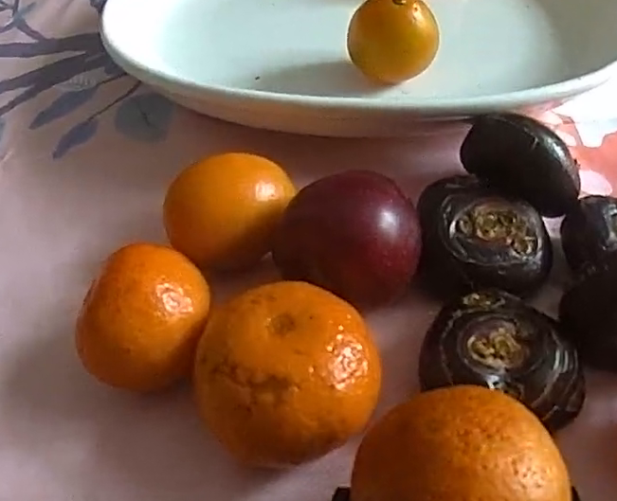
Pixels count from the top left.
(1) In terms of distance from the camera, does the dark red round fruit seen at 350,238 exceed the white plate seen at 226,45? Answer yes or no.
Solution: No
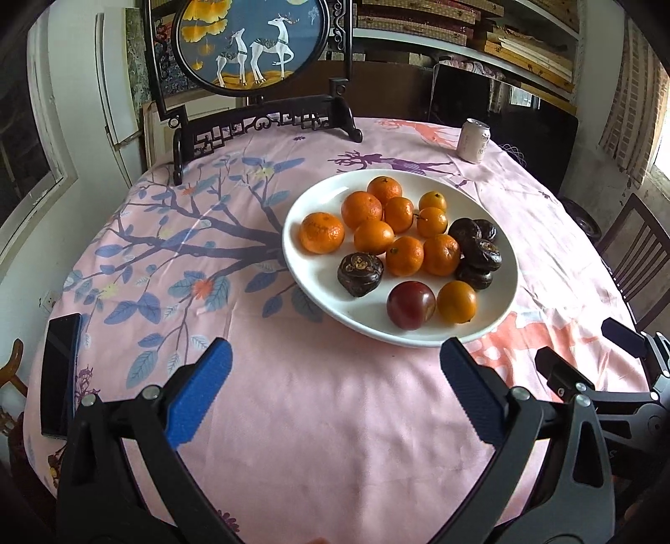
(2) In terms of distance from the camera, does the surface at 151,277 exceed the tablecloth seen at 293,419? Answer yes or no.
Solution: Yes
